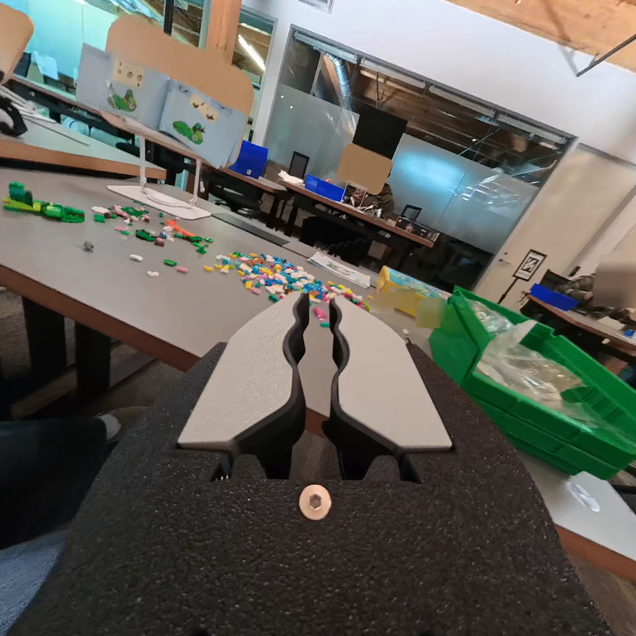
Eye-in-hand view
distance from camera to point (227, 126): 69.6 cm
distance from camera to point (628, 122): 301.1 cm
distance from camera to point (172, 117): 65.6 cm
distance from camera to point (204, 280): 46.1 cm
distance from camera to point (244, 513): 4.7 cm
